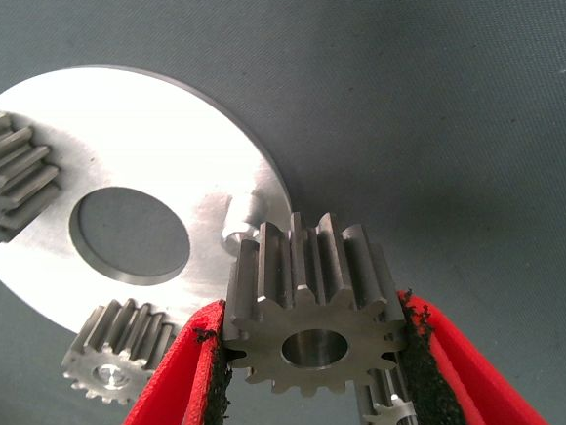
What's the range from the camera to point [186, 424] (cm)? About 6.2 centimetres.
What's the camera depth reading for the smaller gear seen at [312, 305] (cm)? Approximately 7.6 centimetres.
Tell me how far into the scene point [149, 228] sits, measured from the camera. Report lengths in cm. About 16.2 centimetres.
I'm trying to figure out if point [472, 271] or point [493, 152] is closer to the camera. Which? Going with point [493, 152].
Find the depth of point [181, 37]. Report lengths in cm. Depth: 12.4 centimetres.
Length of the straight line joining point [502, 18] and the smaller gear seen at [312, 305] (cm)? About 11.4 centimetres.
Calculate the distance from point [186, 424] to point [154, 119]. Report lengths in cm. About 10.1 centimetres, straight-line.
